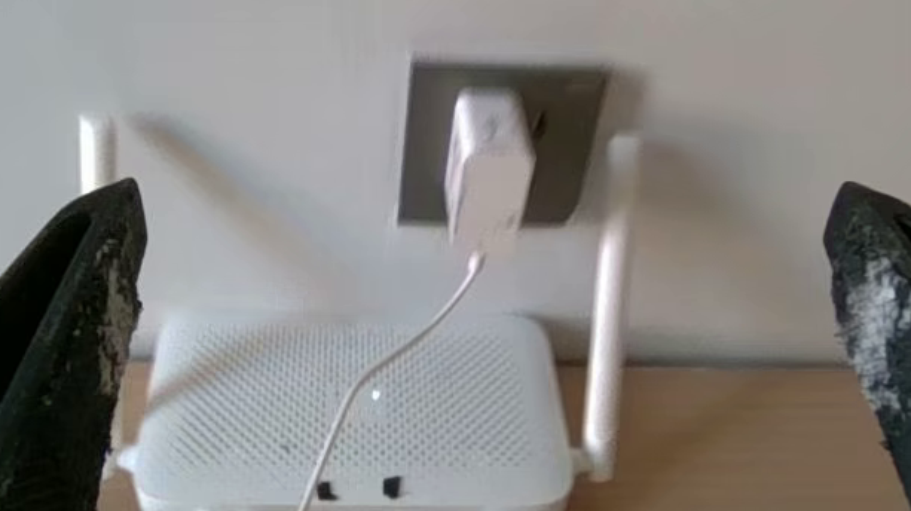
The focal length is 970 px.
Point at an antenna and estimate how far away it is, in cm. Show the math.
Pixel: (626, 149)
Edges: (596, 480), (625, 133)
Span in pixels = √((625 − 596)² + (480 − 133)²) = 348 px
Physical span ≈ 16.9 cm
Distance = focal length × physical span / span in pixels = 970 × 16.9 / 348 = 47.1 cm
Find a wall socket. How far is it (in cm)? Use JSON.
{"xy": [561, 89], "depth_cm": 41.8}
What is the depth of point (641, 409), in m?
0.52
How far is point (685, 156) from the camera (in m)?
0.47
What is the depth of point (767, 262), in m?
0.51
